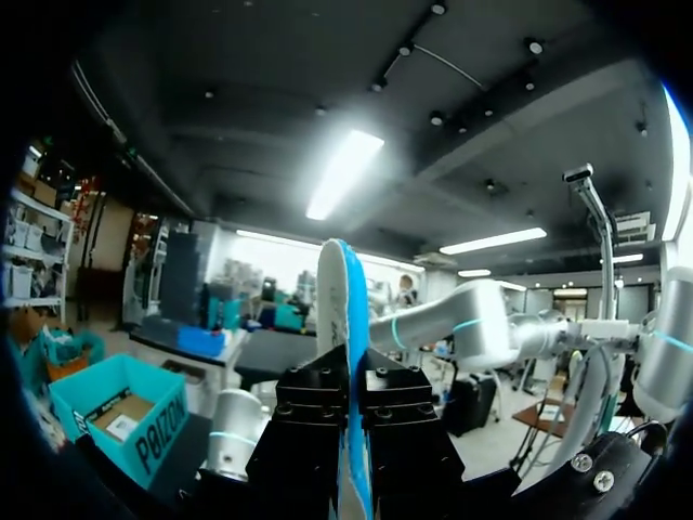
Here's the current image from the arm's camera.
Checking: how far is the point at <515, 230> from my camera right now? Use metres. ~3.25 metres
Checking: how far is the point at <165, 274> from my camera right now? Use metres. ~1.36 metres
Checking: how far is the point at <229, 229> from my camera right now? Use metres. ~4.68 metres
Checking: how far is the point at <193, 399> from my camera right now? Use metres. ~1.09 metres
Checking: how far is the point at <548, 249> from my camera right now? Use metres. ~3.89 metres
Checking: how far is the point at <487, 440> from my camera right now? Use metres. ~1.40 metres
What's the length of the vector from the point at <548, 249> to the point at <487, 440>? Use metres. ~4.59 metres
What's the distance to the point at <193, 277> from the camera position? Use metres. ~1.46 metres
